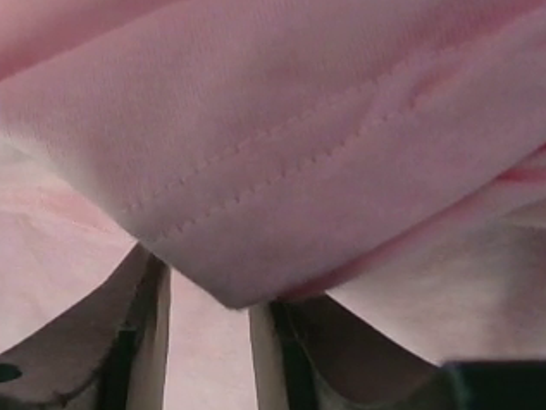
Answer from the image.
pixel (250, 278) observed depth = 106 millimetres
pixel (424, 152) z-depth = 101 millimetres
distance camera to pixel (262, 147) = 105 millimetres
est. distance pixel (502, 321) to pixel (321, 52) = 69 millimetres
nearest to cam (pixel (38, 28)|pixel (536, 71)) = Pixel (536, 71)
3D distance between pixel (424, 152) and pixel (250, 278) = 32 millimetres
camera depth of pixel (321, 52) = 101 millimetres
